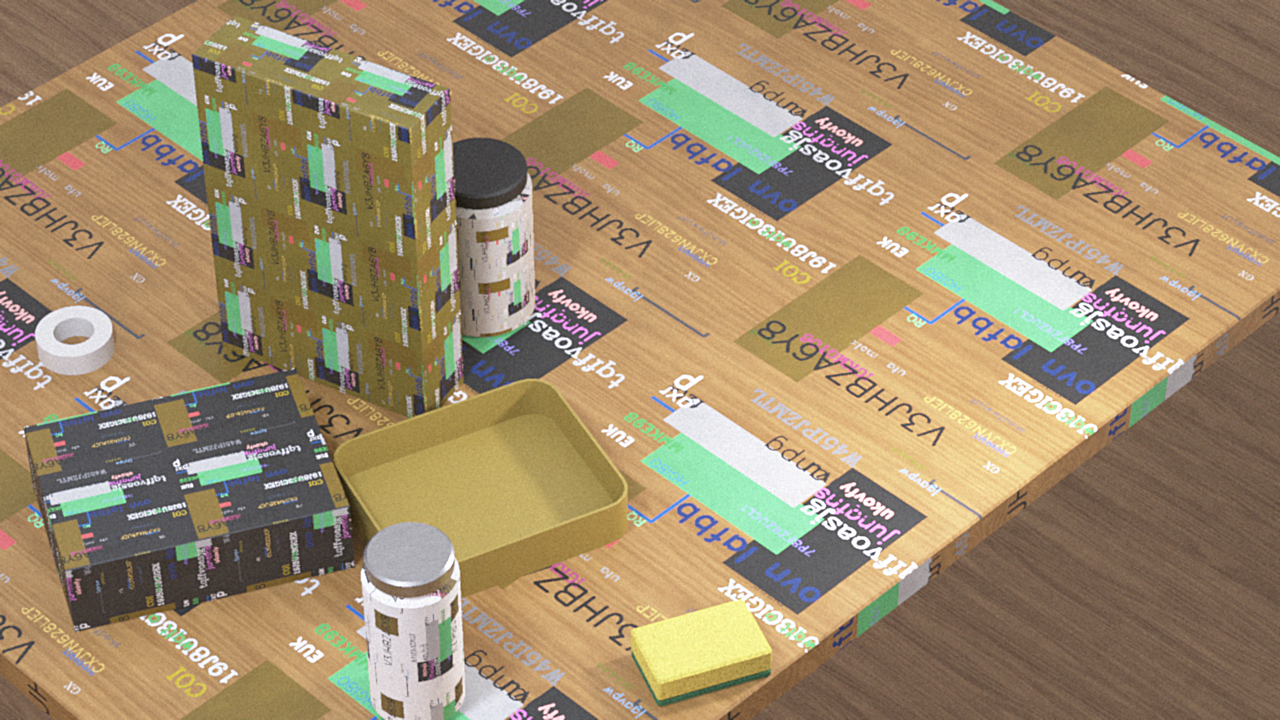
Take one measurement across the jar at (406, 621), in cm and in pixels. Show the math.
Physical size ~ 6.5 cm
Endpoints: (365, 624), (461, 619)
Size in the image = sqrt((461 - 365)**2 + (624 - 619)**2) = 96 px
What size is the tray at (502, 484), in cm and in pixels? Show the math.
Physical size ~ 19.2 cm
Endpoints: (360, 534), (602, 449)
Size in the image = sqrt((602 - 360)**2 + (534 - 449)**2) = 256 px
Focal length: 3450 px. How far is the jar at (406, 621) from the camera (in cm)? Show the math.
Distance from the camera = focal length * physical size / size in the image = 3450 * 6.5 / 96 = 233.6 cm
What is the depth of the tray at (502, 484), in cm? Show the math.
Distance from the camera = focal length * physical size / size in the image = 3450 * 19.2 / 256 = 258.8 cm
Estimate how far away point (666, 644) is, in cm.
242.6
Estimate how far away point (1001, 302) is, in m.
2.739
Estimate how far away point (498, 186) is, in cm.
261.8
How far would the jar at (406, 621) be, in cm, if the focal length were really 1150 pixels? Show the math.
Distance from the camera = focal length * physical size / size in the image = 1150 * 6.5 / 96 = 77.9 cm
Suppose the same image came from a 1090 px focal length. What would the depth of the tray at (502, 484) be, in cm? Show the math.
Distance from the camera = focal length * physical size / size in the image = 1090 * 19.2 / 256 = 81.8 cm
